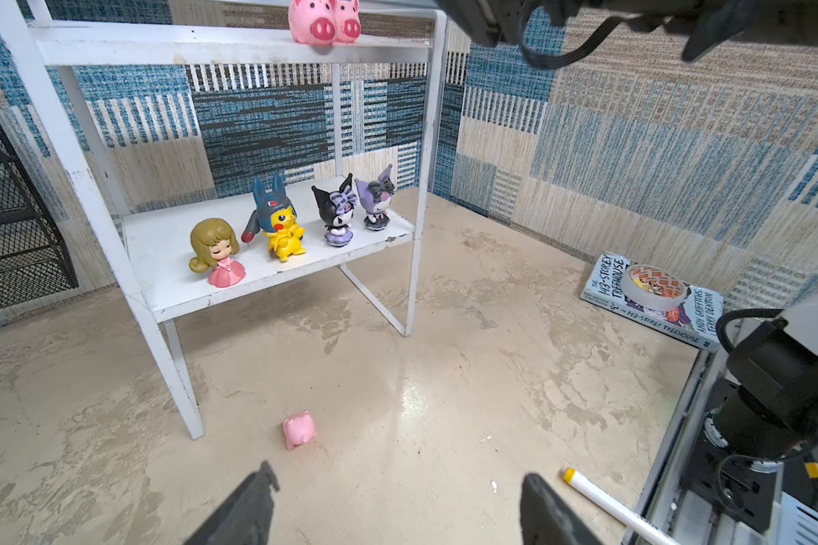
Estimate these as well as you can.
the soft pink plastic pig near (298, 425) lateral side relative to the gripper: left
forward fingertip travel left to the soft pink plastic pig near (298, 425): 201 millimetres
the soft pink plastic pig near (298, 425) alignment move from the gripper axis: left: 97 millimetres, down: 181 millimetres
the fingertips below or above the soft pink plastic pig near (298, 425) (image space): below
